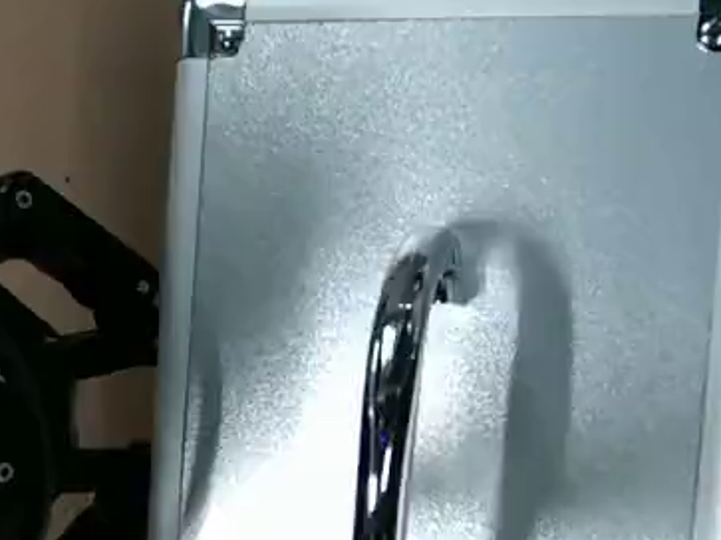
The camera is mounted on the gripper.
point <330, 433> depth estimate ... 19 centimetres
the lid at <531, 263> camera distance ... 18 centimetres
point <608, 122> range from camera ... 18 centimetres
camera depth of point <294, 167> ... 20 centimetres
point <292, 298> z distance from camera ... 20 centimetres
